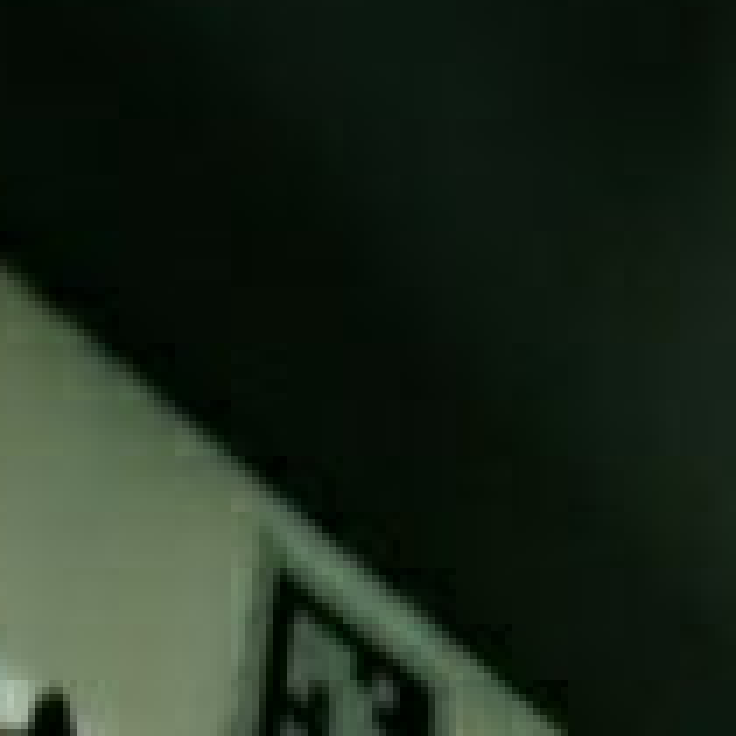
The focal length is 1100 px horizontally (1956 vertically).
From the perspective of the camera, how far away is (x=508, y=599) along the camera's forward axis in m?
0.131

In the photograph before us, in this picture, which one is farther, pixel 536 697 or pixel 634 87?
pixel 536 697

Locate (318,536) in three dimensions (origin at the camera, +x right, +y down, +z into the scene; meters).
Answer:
(-0.006, 0.011, 0.129)

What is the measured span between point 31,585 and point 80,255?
2.3cm

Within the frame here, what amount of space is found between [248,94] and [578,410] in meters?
0.042

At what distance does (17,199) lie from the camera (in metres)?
0.119

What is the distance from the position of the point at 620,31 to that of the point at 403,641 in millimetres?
46

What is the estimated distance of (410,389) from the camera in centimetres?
12.4

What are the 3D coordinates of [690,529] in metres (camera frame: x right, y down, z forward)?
(0.038, 0.011, 0.128)

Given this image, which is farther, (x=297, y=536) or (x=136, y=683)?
(x=297, y=536)

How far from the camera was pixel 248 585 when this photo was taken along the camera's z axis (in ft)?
0.395

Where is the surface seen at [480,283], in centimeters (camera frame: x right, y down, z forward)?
(1.2, -0.5, 12.0)

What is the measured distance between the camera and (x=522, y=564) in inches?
5.10

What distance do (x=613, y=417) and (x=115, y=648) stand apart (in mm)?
55

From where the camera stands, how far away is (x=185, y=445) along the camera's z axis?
12.5 centimetres

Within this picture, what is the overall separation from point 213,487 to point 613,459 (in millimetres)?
45

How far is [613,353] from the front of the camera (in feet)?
0.400

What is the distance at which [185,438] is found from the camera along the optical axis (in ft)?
0.411

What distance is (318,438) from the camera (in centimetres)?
12.6

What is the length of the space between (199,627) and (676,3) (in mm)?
60
